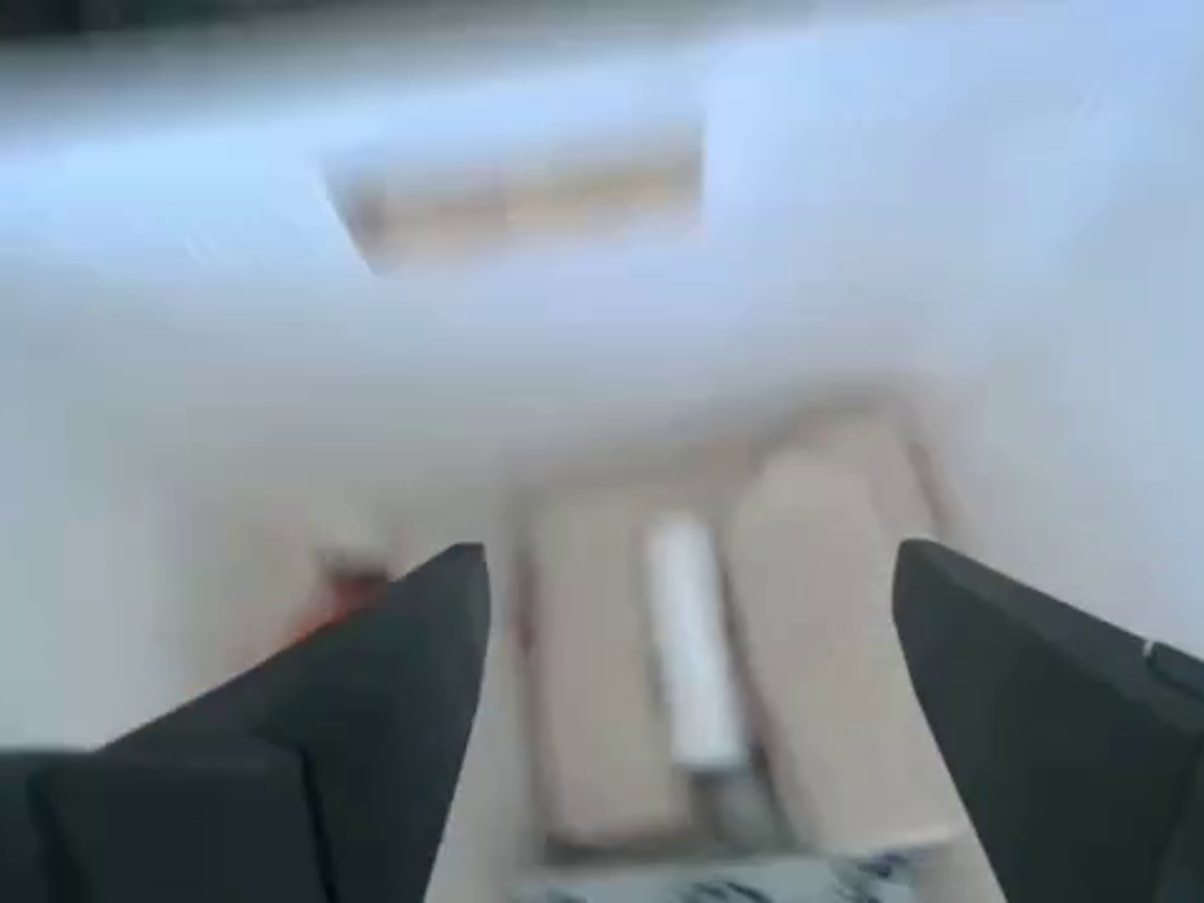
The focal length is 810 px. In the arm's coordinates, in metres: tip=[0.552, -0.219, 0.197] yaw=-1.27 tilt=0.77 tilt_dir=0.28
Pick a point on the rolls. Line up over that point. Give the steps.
Rolls: at (691, 640)
Spot straight below the gripper: (647, 710)
Error right in the picture ≈ 0.013 m
Error up in the picture ≈ 0.021 m
Picture right, in the arm's axes = (cos(yaw), sin(yaw)) = (cos(-1.27), sin(-1.27)) = (0.296, -0.955)
Picture up, in the arm's axes = (-sin(yaw), cos(yaw)) = (0.955, 0.296)
Move = error right · picture right + error up · picture up = 0.013 · (0.296, -0.955) + 0.021 · (0.955, 0.296) = (0.024, -0.006) m
Goal = tip + move = (0.552, -0.219) + (0.024, -0.006) = (0.576, -0.225) m
Distance to move = √(0.024² + (-0.006)²) = 0.025 m
Lined up before the move (within 0.02 m)? 0.025 ≥ 0.02, so no
